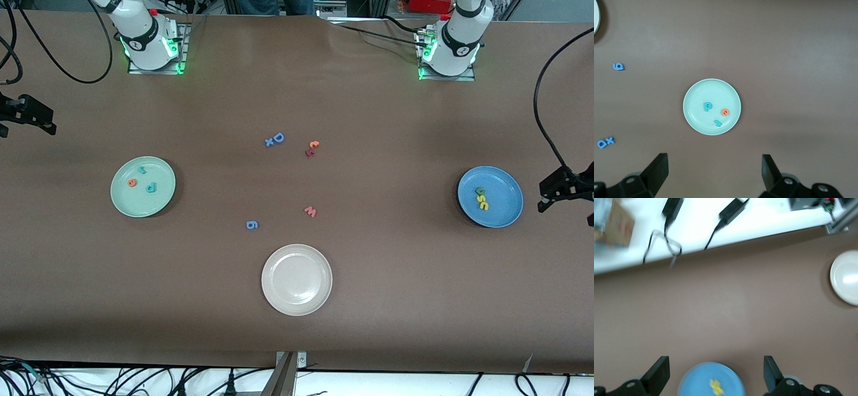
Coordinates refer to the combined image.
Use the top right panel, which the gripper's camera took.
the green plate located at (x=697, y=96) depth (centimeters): 56.1
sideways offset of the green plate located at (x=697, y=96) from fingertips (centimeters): 8.8 left
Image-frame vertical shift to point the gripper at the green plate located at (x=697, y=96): up
